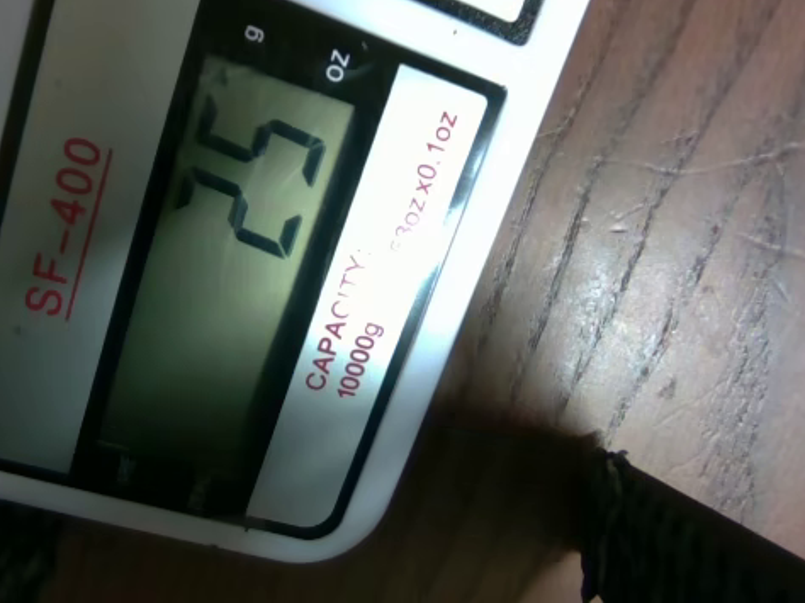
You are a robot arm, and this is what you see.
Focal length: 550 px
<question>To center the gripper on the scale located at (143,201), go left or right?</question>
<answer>Left</answer>
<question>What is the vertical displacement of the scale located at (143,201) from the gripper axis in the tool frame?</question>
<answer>Up by 5.2 cm</answer>
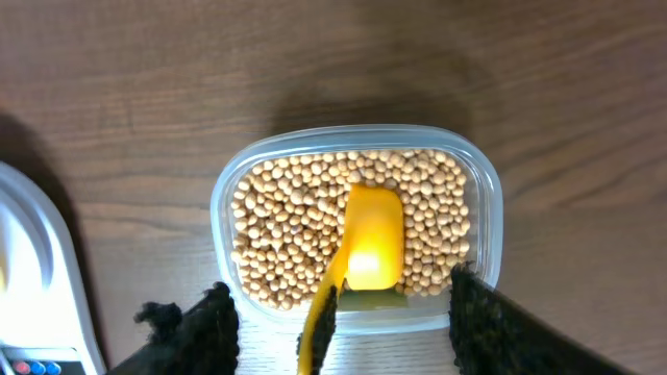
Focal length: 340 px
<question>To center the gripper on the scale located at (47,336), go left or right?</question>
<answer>Left</answer>
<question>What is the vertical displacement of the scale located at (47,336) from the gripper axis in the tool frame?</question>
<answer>Down by 15.9 cm</answer>
